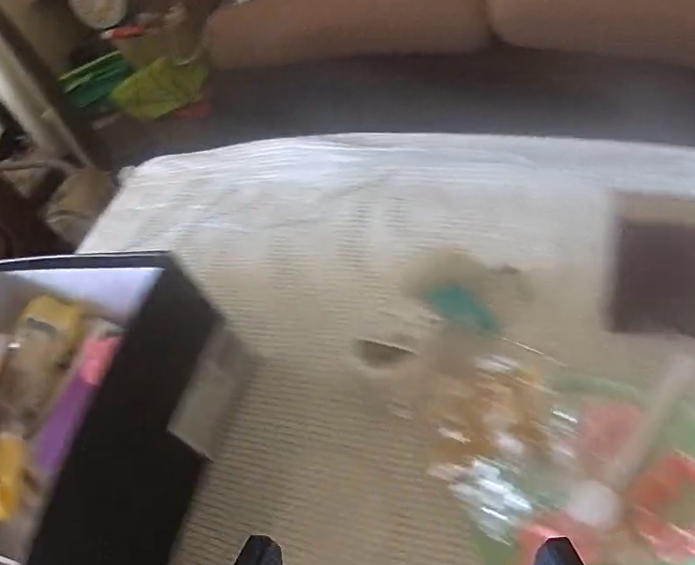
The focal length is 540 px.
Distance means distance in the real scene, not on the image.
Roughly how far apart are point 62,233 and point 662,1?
1283 millimetres

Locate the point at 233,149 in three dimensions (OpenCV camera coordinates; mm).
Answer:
(-126, -149, 573)

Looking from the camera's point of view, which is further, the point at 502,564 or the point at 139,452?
the point at 139,452

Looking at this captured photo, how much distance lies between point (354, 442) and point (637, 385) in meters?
0.18

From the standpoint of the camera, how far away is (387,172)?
1.530 ft

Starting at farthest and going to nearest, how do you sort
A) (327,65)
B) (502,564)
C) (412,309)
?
(327,65), (412,309), (502,564)

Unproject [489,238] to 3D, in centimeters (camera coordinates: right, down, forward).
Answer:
(10.3, -3.5, 38.7)

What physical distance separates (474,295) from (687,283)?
138 mm

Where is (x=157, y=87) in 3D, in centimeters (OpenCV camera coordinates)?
(-50.0, -53.1, 129.5)

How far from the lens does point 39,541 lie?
0.697 ft

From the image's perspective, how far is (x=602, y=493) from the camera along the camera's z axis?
0.718 feet

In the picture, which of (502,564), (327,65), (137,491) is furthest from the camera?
(327,65)

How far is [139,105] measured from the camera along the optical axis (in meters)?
1.35

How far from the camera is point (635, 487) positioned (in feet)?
0.72

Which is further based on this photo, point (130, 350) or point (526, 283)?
point (526, 283)

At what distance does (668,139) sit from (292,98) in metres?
0.73

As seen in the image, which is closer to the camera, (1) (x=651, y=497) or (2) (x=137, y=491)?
(1) (x=651, y=497)

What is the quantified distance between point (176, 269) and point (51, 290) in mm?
191

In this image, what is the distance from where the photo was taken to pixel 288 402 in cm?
35.5

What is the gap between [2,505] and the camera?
28.5 centimetres

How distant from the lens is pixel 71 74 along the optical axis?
1.53 metres

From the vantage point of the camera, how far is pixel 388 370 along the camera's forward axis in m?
0.30

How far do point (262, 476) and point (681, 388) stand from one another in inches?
10.51
